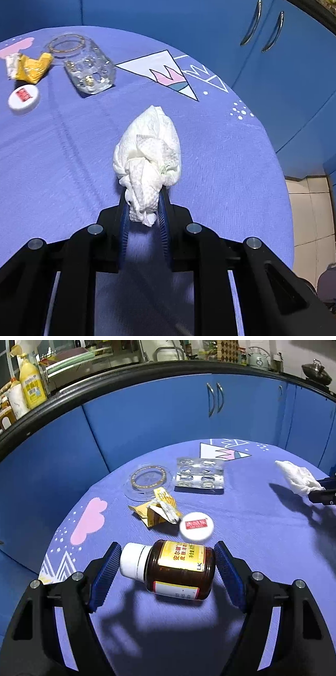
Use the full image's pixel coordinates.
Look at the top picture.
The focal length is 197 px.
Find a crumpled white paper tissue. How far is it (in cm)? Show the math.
Pixel: (149, 155)
Edges: (115, 146), (177, 181)
Size in the image = √((177 - 115)² + (181 - 146)²) = 71 px
Real size ≈ 4.6 cm
Depth = focal length × real size / size in the image = 197 × 4.6 / 71 = 12.8 cm
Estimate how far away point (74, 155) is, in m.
0.170
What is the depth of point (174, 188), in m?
0.165
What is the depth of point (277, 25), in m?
0.286
